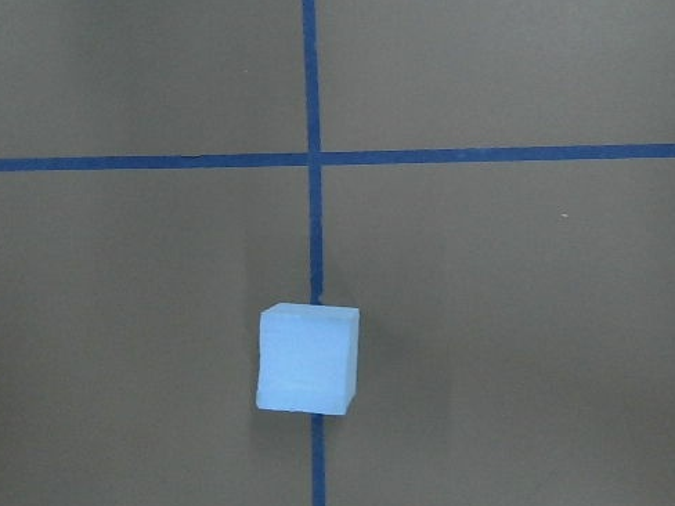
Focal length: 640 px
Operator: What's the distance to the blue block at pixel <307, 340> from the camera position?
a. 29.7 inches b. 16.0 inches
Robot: b.
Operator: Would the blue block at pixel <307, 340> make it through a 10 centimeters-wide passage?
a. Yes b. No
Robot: a.
